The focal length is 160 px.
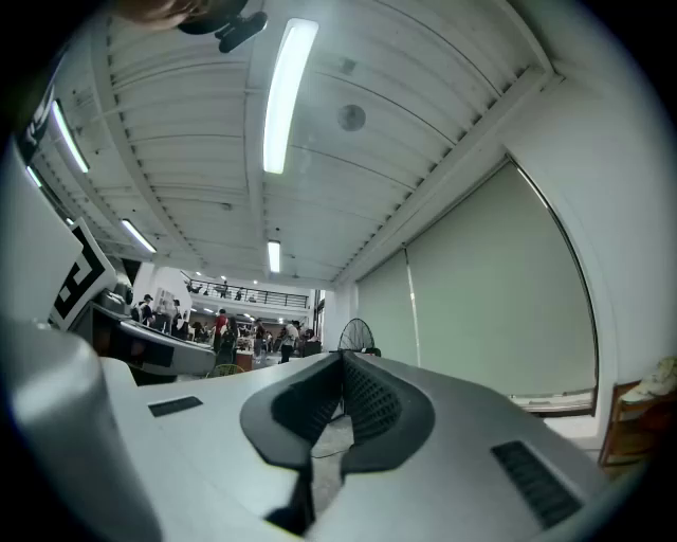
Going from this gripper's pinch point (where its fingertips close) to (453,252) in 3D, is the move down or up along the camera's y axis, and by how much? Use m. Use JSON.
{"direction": "up", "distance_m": 0.261}

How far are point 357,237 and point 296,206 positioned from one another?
48.95 inches

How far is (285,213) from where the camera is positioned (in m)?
2.398

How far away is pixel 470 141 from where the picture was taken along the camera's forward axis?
111.7 cm

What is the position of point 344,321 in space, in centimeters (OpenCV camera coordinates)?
(2.8, 129.4, 400.2)

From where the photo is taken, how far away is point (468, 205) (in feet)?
4.853

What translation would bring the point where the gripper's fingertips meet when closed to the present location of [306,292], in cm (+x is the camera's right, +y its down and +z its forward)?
(-147.9, 84.0, 624.7)

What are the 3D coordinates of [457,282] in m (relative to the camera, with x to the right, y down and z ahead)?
(1.243, 0.126, 1.542)

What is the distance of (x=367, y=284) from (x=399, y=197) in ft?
6.467

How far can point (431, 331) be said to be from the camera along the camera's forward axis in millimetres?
1760

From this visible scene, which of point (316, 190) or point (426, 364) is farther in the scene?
point (316, 190)

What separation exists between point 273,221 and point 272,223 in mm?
73

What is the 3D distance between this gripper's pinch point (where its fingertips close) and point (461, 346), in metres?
1.872

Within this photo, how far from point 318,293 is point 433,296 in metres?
4.865

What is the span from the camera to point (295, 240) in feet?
10.108

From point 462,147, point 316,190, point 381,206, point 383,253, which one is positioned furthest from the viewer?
point 383,253

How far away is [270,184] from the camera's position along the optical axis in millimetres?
1893

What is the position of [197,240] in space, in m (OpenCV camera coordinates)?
(-3.253, -0.663, 2.842)

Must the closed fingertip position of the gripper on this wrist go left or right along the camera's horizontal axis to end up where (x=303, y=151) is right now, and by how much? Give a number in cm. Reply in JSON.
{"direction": "left", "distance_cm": 43.5}

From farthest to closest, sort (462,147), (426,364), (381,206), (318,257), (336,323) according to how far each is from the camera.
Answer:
(336,323) → (318,257) → (381,206) → (426,364) → (462,147)

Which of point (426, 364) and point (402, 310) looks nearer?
point (426, 364)

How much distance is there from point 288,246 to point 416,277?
8.233 ft

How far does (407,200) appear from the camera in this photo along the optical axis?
2.076 meters

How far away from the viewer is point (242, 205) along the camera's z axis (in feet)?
7.047

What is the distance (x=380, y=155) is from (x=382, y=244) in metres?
1.417

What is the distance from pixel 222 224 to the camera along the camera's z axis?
8.163 feet
